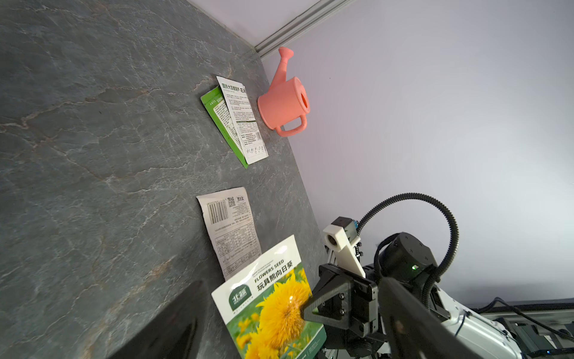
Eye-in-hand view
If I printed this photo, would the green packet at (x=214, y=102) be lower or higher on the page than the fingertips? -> higher
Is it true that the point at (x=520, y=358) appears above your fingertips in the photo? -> no
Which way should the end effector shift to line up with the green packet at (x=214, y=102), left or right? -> left
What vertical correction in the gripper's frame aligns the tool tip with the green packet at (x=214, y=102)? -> up: 1.3 in
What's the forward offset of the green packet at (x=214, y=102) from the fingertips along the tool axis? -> 13.1 in
